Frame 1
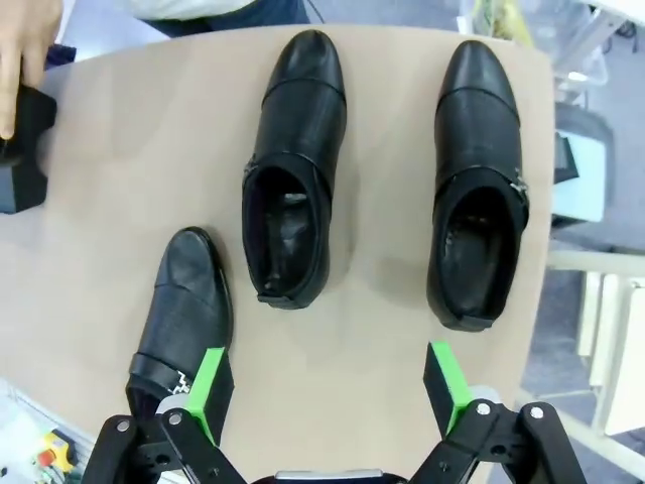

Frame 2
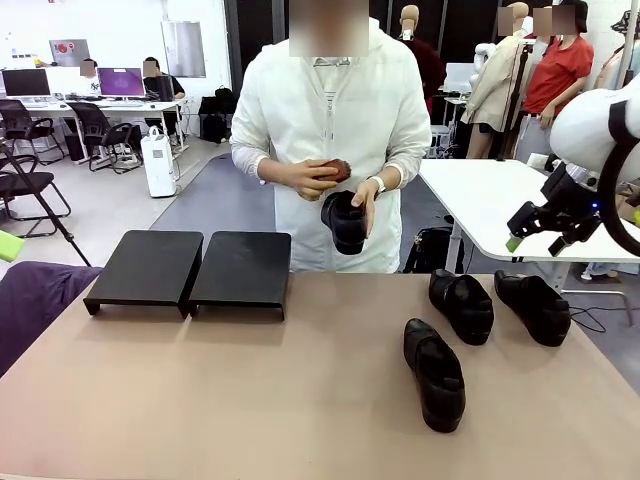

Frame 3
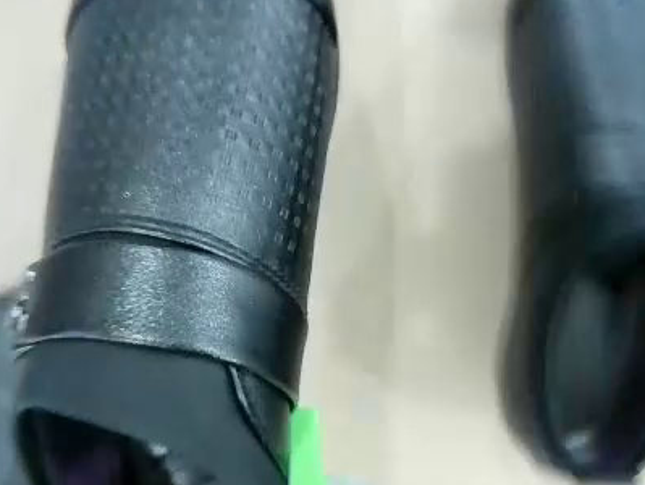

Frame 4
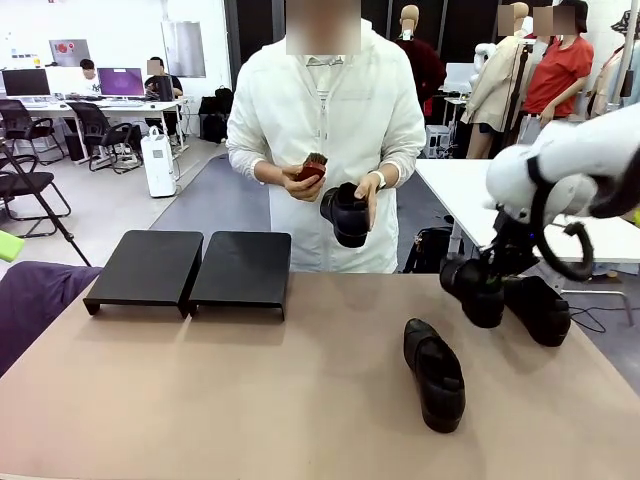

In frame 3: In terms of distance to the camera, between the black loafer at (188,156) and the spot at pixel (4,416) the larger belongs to the spot at pixel (4,416).
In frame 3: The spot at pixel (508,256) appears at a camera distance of 0.27 metres.
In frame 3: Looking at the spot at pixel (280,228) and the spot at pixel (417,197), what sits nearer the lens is the spot at pixel (280,228).
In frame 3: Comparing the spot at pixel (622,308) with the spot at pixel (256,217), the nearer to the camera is the spot at pixel (256,217).
